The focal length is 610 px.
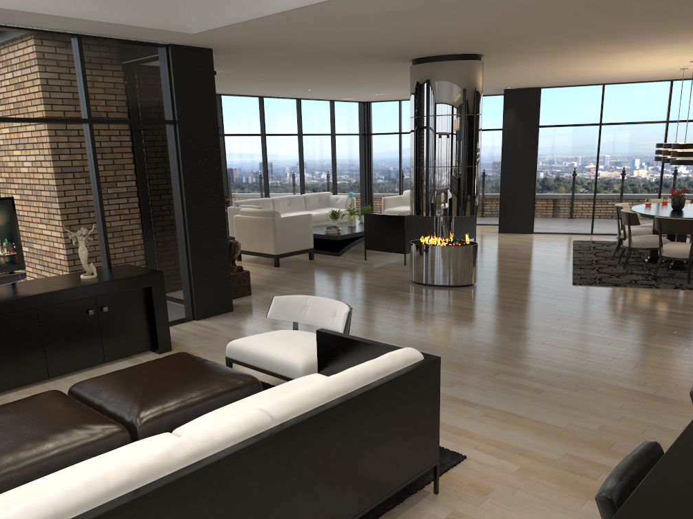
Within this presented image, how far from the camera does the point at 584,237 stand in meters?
11.6

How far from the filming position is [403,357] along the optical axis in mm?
2809

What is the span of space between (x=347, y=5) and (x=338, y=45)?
177cm

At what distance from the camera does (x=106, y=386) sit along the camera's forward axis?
3403mm

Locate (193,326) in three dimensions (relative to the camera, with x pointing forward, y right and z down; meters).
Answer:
(6.29, -1.58, 0.69)

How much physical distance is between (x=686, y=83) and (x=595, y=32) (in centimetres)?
610

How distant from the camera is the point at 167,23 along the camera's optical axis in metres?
5.36

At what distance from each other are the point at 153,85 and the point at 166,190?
3.24 feet

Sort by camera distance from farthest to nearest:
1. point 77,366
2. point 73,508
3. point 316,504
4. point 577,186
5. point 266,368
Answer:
point 577,186
point 77,366
point 266,368
point 316,504
point 73,508

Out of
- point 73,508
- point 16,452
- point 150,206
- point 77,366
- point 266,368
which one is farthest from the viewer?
point 150,206

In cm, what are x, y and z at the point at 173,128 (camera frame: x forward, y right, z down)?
(616, -171, -129)

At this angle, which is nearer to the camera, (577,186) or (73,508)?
(73,508)

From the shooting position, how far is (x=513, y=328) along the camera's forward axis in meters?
5.90

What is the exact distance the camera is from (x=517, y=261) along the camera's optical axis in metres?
9.30

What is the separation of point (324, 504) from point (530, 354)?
10.5 ft

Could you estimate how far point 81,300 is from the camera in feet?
16.2

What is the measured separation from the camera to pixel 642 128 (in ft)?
37.0

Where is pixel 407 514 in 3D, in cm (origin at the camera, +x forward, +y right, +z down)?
(287, 30, 124)

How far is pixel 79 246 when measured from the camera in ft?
16.6

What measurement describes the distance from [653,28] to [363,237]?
5.61 m

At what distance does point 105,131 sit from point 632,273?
6.64 metres

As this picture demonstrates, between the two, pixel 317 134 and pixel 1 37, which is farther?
pixel 317 134

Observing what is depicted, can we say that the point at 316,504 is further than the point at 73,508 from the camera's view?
Yes
